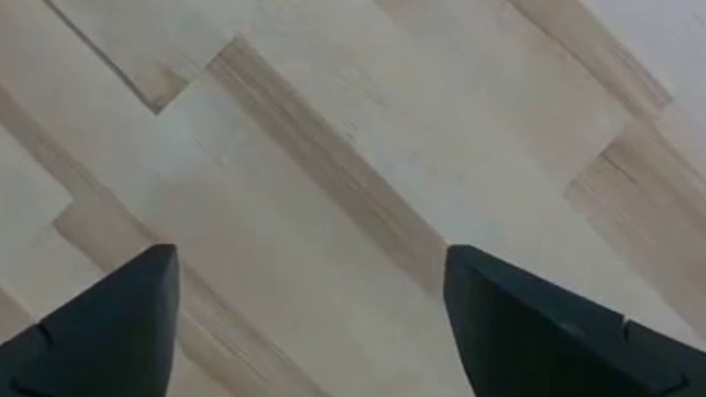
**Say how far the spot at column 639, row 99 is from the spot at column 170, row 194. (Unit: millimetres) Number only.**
182

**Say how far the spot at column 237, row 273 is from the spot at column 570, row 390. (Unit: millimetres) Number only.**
166

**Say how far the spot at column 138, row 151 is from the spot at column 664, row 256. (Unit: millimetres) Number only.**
204

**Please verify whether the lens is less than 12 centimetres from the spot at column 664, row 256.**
No

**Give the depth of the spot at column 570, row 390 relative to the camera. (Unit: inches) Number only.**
3.1

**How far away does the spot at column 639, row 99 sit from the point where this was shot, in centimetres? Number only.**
24.6

